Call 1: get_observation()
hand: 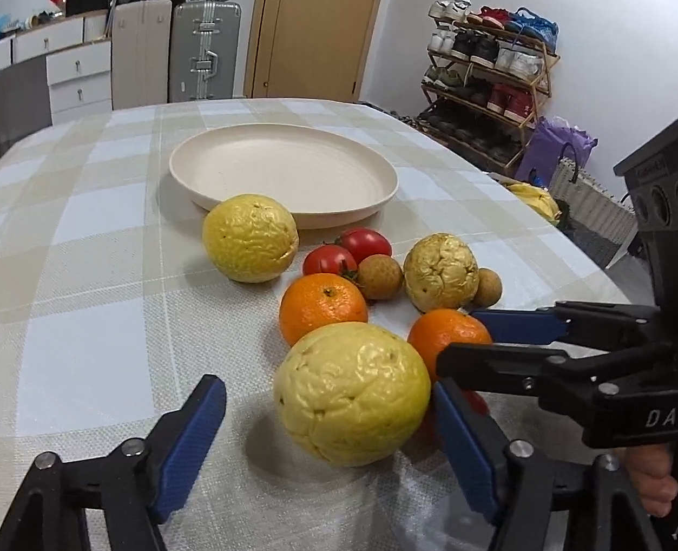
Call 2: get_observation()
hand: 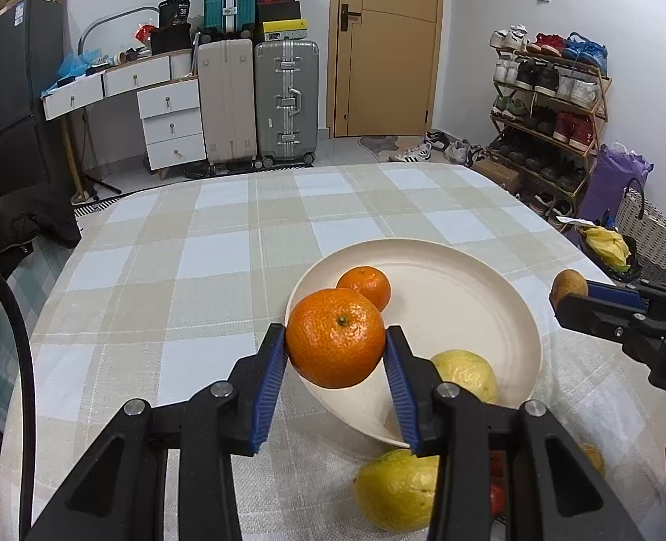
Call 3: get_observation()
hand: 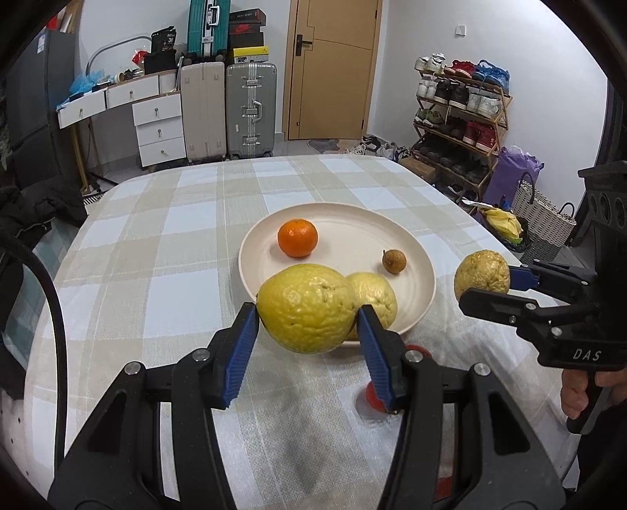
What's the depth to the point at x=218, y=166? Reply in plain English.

The camera sees the point at x=218, y=166 at a depth of 51.7 cm.

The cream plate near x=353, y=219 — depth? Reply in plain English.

The distance between the lens and the cream plate near x=353, y=219 is 34.7 cm.

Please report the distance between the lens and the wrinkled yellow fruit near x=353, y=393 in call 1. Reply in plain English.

The camera sees the wrinkled yellow fruit near x=353, y=393 in call 1 at a depth of 8.8 cm.

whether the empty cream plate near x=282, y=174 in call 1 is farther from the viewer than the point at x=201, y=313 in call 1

Yes.

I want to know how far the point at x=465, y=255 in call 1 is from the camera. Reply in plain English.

The distance between the lens and the point at x=465, y=255 in call 1 is 15.3 cm.

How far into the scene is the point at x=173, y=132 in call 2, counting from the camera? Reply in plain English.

The estimated depth of the point at x=173, y=132 in call 2 from the camera is 150.3 cm.

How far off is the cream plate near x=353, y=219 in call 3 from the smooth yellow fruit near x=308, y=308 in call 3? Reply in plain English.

Measured in 3D, the distance from the smooth yellow fruit near x=308, y=308 in call 3 to the cream plate near x=353, y=219 in call 3 is 25.4 cm.

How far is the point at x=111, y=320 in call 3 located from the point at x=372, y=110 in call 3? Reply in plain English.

The distance separating the point at x=111, y=320 in call 3 and the point at x=372, y=110 in call 3 is roughly 355.0 cm.

